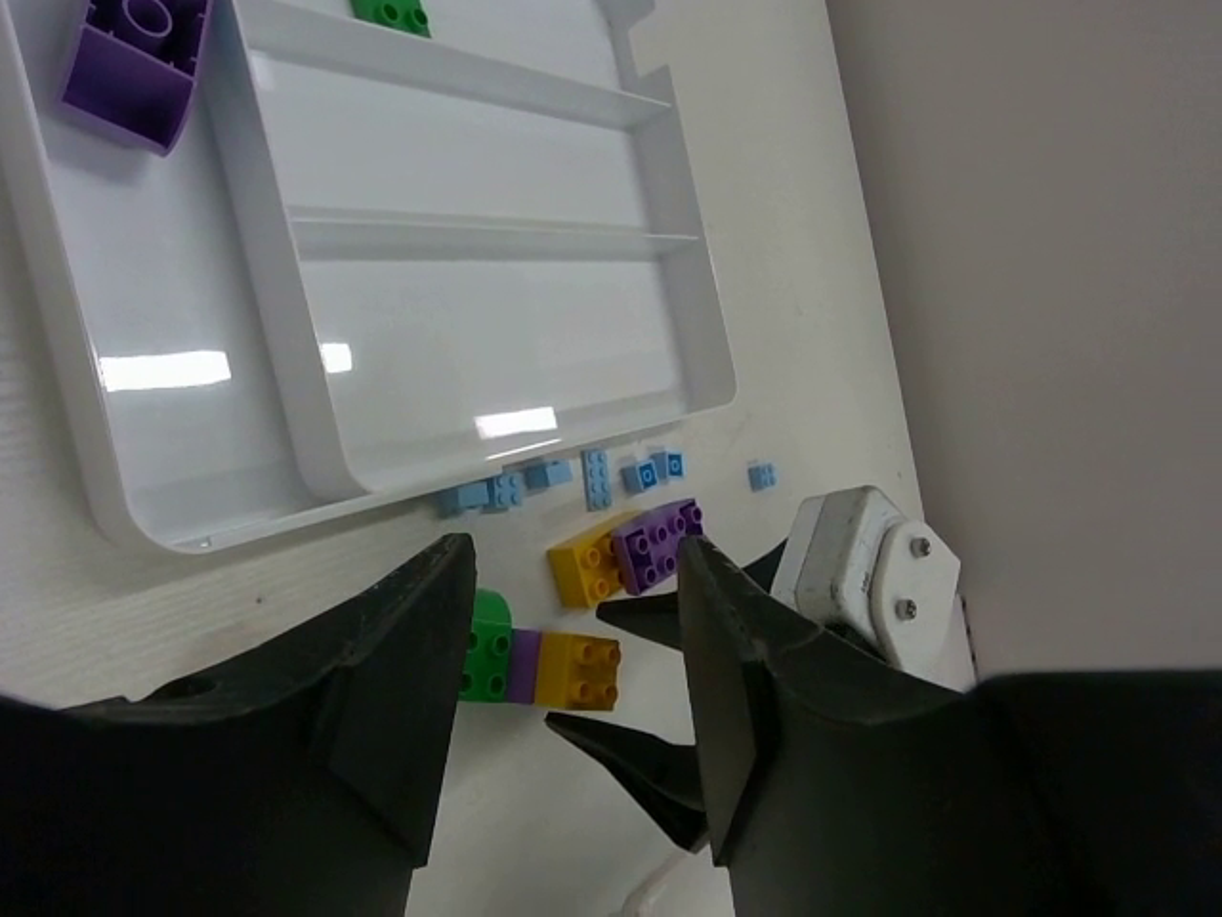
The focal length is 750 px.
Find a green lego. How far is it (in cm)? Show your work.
Position in the image: (485, 669)
Edges: (481, 703), (495, 593)
Span in the image = √((495 − 481)² + (703 − 593)²) = 111 px
Physical span ≈ 4.6 cm
Depth = focal length × physical span / span in the image = 750 × 4.6 / 111 = 31.1 cm
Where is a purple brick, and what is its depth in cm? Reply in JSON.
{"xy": [646, 543], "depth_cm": 36.8}
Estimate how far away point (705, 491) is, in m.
0.477
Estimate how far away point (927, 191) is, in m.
0.723
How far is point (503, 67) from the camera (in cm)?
35.0
